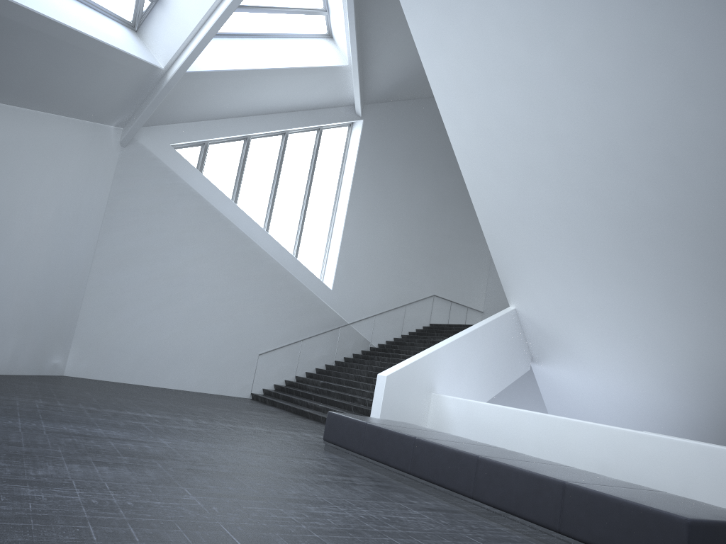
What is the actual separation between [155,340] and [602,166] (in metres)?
11.2

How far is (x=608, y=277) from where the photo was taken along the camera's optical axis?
12.6 meters

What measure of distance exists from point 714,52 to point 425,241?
1593 centimetres

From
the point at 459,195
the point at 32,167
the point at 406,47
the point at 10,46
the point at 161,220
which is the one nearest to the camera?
the point at 10,46

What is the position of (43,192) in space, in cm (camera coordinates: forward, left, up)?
(1233, 627, 156)

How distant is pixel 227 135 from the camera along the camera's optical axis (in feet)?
57.0

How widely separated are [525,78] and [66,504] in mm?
9600

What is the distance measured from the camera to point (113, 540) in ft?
11.7

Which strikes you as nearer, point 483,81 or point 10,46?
point 10,46

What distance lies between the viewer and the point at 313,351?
64.4ft

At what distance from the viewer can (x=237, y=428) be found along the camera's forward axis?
1014cm

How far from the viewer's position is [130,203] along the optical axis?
15.4 m

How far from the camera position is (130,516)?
13.5 ft

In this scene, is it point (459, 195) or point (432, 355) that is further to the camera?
point (459, 195)

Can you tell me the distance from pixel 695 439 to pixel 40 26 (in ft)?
49.4

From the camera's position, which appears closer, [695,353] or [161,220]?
[695,353]

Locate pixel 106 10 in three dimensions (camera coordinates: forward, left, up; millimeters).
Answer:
(12419, 5063, 5175)

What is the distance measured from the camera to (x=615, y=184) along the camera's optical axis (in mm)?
10759

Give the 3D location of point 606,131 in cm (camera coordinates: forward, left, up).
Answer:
(1013, -392, 227)

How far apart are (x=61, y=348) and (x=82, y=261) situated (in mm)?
2001

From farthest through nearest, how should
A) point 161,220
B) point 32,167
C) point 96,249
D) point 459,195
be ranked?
point 459,195 → point 161,220 → point 96,249 → point 32,167

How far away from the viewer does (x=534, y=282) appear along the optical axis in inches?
601

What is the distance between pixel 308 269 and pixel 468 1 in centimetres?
1042
